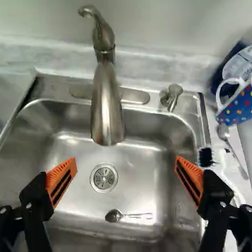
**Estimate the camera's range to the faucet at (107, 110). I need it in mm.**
I'd estimate 168 mm.

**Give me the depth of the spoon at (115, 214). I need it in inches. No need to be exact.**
I'd estimate 17 in.

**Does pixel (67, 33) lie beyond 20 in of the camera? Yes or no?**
no

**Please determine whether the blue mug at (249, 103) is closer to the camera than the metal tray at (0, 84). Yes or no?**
yes

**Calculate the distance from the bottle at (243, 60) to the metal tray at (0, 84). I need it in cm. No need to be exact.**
Around 72 cm, point to point.

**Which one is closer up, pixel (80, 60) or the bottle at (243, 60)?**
The bottle at (243, 60) is closer to the camera.

